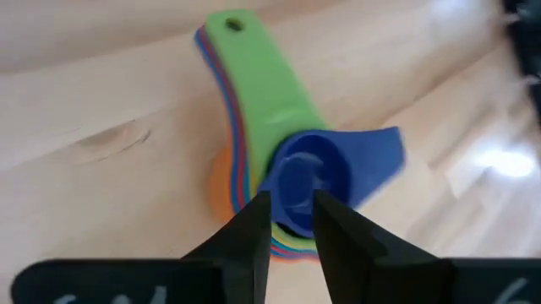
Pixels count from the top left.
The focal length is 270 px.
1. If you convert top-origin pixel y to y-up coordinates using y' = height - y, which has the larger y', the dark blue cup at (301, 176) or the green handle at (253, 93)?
the green handle
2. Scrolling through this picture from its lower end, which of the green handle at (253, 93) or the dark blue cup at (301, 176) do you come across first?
the dark blue cup
